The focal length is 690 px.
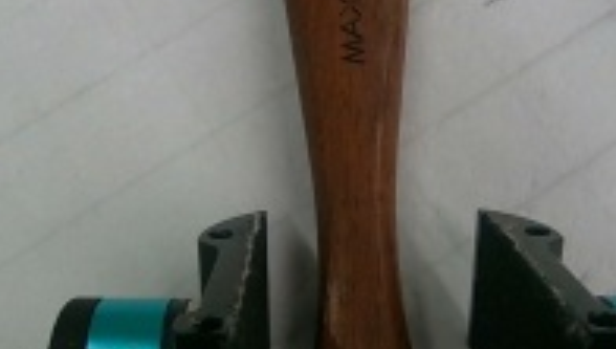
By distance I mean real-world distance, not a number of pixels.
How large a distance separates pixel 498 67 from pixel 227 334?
0.076 metres

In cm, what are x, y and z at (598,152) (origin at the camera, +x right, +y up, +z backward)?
(4.8, 0.3, -11.4)

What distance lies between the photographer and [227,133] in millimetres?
117

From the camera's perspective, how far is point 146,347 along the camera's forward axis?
0.221 feet

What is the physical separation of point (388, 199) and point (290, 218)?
2.6 cm

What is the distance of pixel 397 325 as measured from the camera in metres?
0.085

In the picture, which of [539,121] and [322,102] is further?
[539,121]

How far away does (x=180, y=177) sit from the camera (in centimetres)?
11.5

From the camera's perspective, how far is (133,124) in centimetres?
11.9

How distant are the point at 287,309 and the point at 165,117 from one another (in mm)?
39

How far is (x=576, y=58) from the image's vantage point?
0.391ft

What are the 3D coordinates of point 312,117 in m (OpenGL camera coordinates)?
(0.001, 0.007, -0.093)

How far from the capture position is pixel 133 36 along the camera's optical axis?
0.406 ft

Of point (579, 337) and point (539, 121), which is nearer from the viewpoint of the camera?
point (579, 337)

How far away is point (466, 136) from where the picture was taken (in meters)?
0.116

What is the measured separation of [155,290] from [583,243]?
0.069 metres

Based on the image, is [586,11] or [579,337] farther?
[586,11]

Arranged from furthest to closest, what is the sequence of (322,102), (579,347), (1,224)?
(1,224) > (322,102) > (579,347)

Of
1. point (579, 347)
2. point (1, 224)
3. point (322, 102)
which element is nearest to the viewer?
point (579, 347)

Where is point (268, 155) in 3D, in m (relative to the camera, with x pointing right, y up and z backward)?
(-0.007, 0.003, -0.116)

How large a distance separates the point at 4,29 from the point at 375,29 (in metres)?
0.071

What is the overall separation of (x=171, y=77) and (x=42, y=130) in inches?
0.95

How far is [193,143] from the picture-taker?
0.117m
